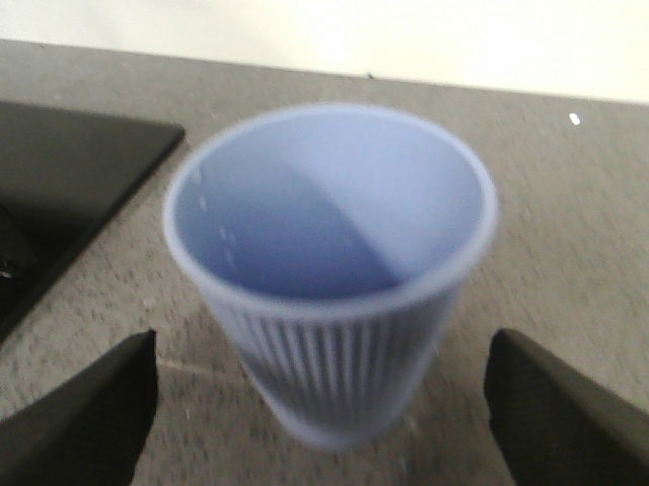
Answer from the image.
The fingertips would draw even with the ribbed light blue cup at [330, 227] after a forward move of six centimetres.
